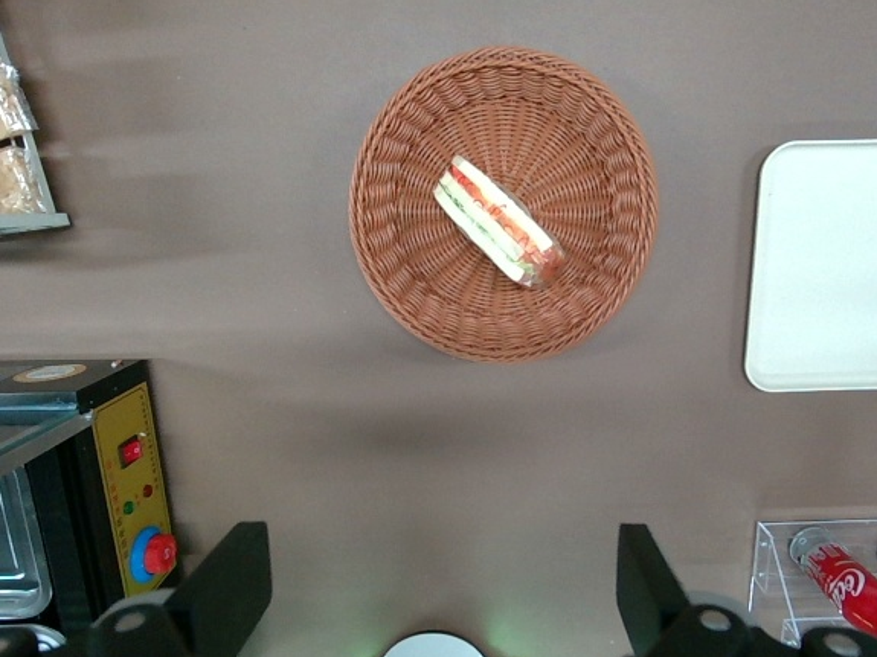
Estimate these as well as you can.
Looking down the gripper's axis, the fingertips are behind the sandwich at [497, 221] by 38.0 cm.
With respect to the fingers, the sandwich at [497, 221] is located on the right.
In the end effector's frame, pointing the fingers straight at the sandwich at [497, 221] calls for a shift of 1.9 cm to the right and 9.8 cm up.
